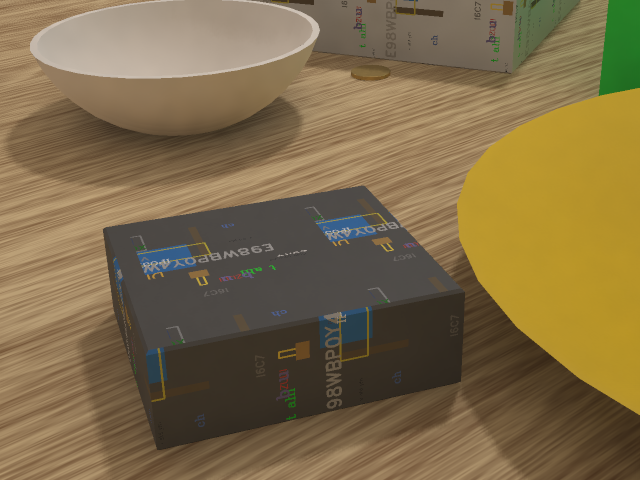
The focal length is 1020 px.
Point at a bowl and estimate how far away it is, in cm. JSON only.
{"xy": [176, 51], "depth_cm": 48.5}
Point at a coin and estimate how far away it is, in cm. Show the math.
Position in the image: (370, 72)
Edge pixels: (351, 73), (389, 73)
Span in pixels = 389 - 351 = 38 px
Real span: about 1.8 cm
Distance = focal length * real span / span in pixels = 1020 * 1.8 / 38 = 48.3 cm
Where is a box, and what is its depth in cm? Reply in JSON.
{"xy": [279, 313], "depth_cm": 24.3}
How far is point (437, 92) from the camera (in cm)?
46.8
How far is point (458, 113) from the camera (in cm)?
44.3
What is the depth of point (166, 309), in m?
0.246
